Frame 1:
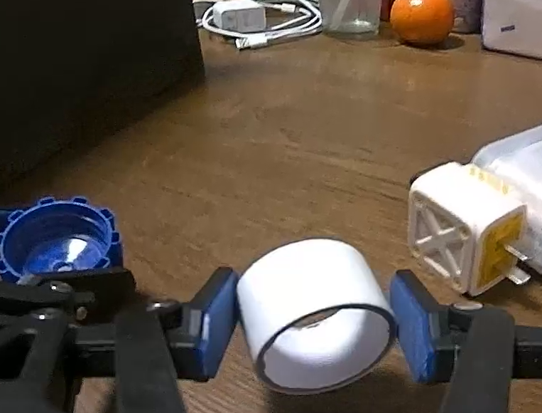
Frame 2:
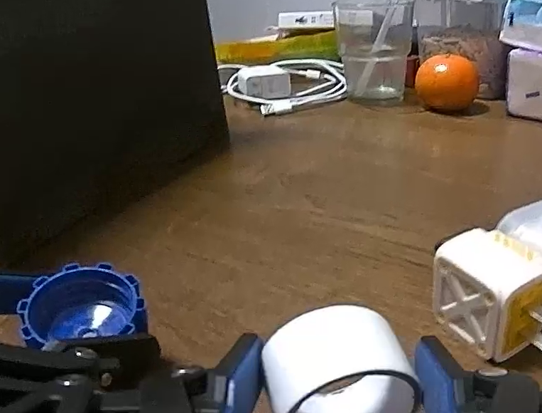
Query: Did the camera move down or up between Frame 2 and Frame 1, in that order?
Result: down
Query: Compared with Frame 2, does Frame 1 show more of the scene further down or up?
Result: down
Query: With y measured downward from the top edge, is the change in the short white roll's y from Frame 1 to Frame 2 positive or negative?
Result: positive
